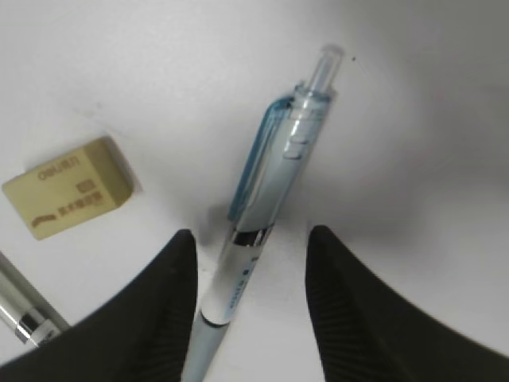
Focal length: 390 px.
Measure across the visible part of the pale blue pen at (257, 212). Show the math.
True size ≈ 1.4 cm
Edges: (232, 201), (274, 220)
Apparent size = √((274 - 232)² + (220 - 201)²) = 46 px
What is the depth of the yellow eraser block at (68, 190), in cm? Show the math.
True size ≈ 3.2 cm
Edges: (19, 212), (119, 168)
Apparent size = √((119 - 19)² + (212 - 168)²) = 109 px
Distance = focal length × true size / apparent size = 390 × 3.2 / 109 = 11.4 cm
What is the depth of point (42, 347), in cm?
6.5
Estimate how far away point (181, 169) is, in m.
0.121
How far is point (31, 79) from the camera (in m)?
0.115
